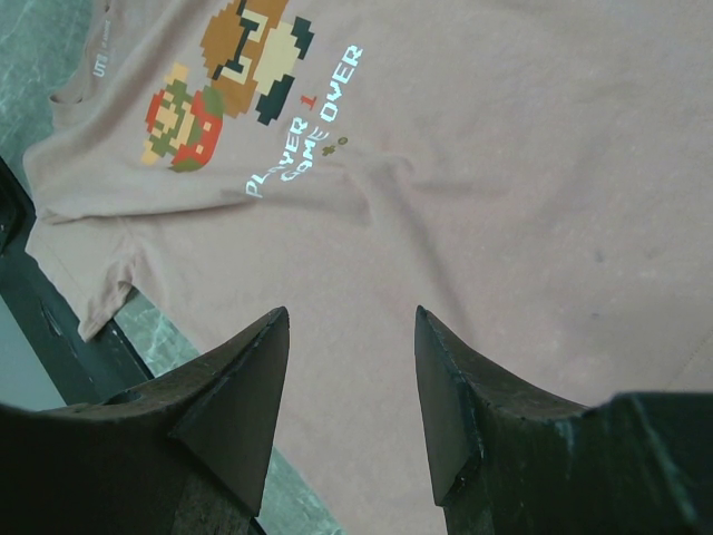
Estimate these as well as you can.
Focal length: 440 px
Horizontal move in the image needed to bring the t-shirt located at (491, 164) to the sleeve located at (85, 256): left.
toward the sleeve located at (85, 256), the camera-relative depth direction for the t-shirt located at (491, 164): farther
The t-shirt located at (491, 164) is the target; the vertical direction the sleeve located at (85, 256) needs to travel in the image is up.
